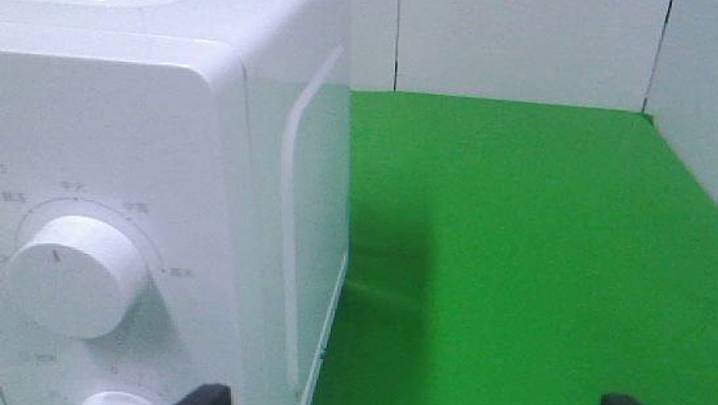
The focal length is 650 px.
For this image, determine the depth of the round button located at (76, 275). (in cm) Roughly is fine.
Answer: Roughly 20 cm.
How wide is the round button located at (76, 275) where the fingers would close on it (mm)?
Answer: Roughly 38 mm.
